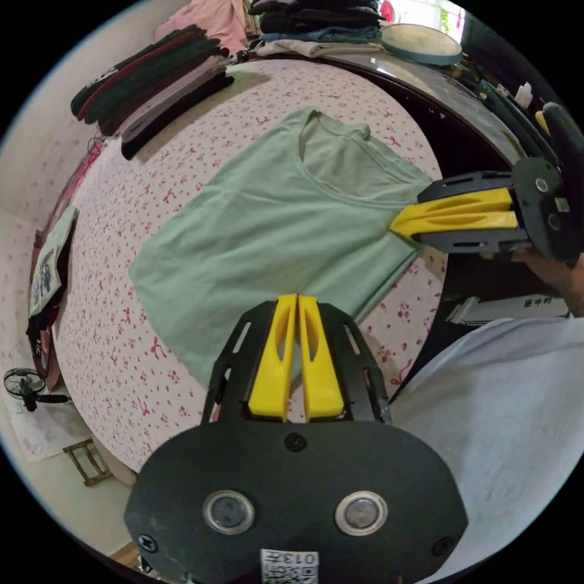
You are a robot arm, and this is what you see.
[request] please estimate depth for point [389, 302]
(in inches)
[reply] The camera is 7.4 inches from point [389, 302].
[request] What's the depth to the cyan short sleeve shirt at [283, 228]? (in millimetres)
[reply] About 201 millimetres.
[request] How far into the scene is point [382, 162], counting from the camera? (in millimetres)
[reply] 203 millimetres from the camera.
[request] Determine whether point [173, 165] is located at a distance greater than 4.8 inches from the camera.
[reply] Yes.
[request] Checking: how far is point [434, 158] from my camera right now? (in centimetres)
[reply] Looks like 20.3 centimetres.
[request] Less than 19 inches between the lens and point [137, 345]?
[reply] Yes.
